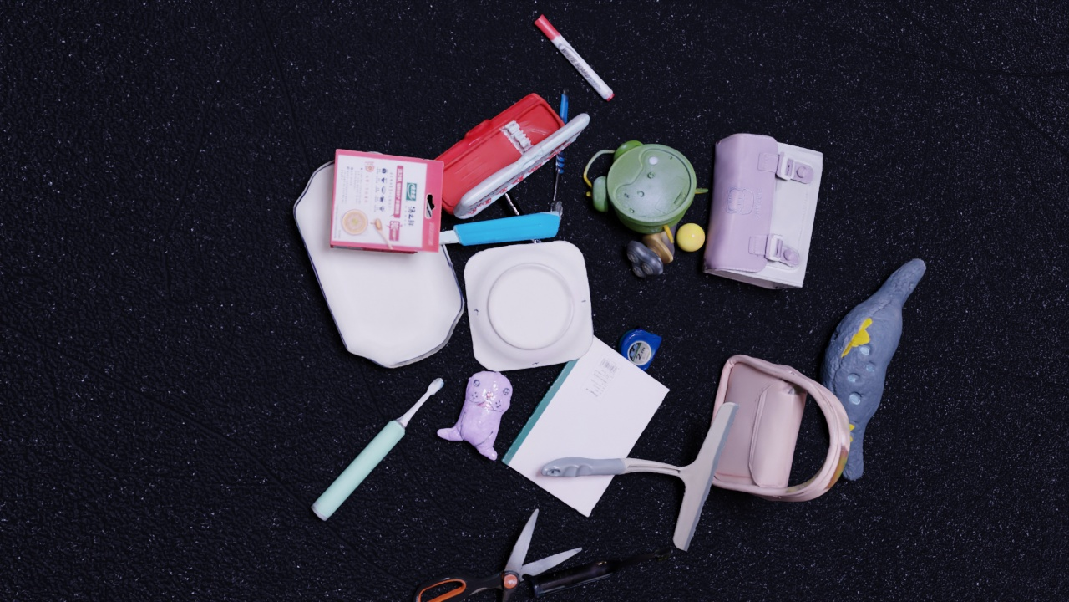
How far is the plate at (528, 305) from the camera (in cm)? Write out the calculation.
Edge pixels: (528, 243), (528, 368)
Physical size ≈ 16.3 cm
Apparent size = 368 − 243 = 125 px
Focal length ≈ 770 px
Depth = focal length × physical size ÷ apparent size = 770 × 16.3 ÷ 125 = 100.4 cm
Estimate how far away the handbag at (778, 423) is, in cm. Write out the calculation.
Edge pixels: (782, 365), (782, 501)
Physical size ≈ 18.1 cm
Apparent size = 501 − 365 = 136 px
Depth = focal length × physical size ÷ apparent size = 770 × 18.1 ÷ 136 = 102.5 cm
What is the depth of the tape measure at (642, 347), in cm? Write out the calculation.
Edge pixels: (620, 337), (655, 355)
Physical size ≈ 5.4 cm
Apparent size = √((655 − 620)² + (355 − 337)²) = 39 px
Depth = focal length × physical size ÷ apparent size = 770 × 5.4 ÷ 39 = 106.6 cm
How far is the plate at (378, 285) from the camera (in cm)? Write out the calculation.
Edge pixels: (328, 161), (414, 363)
Physical size ≈ 27.3 cm
Apparent size = √((414 − 328)² + (363 − 161)²) = 220 px
Depth = focal length × physical size ÷ apparent size = 770 × 27.3 ÷ 220 = 95.5 cm
